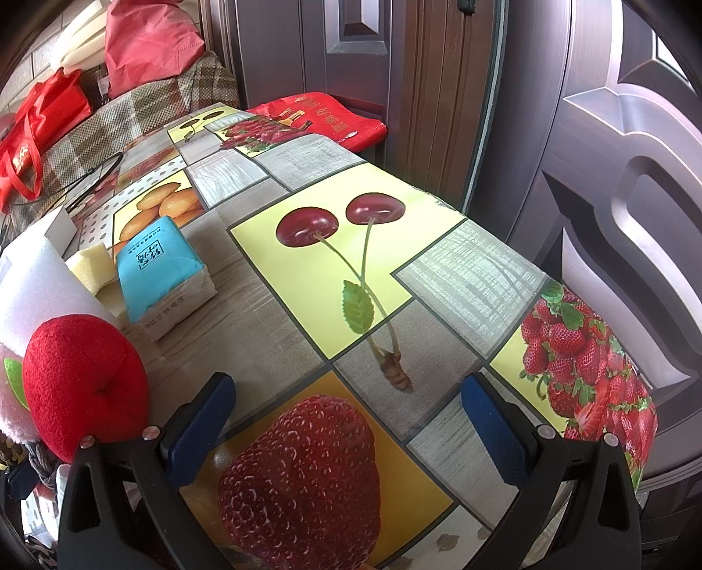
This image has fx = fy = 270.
<question>Not the pixel distance, the real one: how far is the blue tissue pack at (162, 272) from the surface at (193, 349) (inches)?</question>
<answer>Approximately 1.7in.</answer>
<question>With the surface at (223, 498) as zero, what's the depth of the blue tissue pack at (162, 272) (inches)?</question>
<answer>Approximately 1.4in.</answer>
<question>Estimate the distance from the camera to the fruit-print tablecloth at (461, 272). (Unit: inches)</question>
<answer>Approximately 5.3in.</answer>
<question>Range to the surface at (279, 220) (inches)?</question>
<answer>Approximately 6.6in.</answer>
<question>What's the depth to the surface at (340, 418) (inches)?</question>
<answer>Approximately 3.9in.</answer>
<question>what is distance between the surface at (223, 498) and the fruit-print tablecloth at (461, 272)
(Unit: inches)</question>
<answer>Approximately 6.2in.</answer>
<question>how far behind the surface at (275, 383), depth-wise, is the surface at (339, 101) (inches)?</question>
<answer>Approximately 16.5in.</answer>
